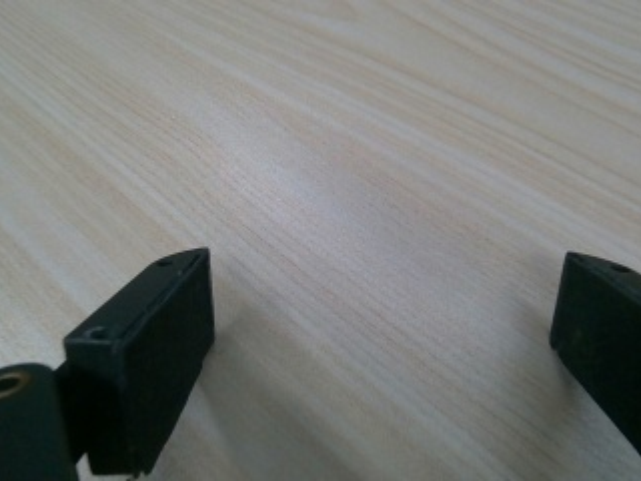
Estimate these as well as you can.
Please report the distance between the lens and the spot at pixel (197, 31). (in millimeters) 163 millimeters
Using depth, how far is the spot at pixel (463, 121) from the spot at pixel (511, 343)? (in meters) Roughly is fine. 0.07 meters
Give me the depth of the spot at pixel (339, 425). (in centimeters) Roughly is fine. 10 centimeters
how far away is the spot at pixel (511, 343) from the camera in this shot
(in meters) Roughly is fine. 0.10 meters
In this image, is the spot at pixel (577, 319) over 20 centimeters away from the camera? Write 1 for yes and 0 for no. 0
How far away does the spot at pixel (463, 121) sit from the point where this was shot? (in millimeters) 138 millimeters
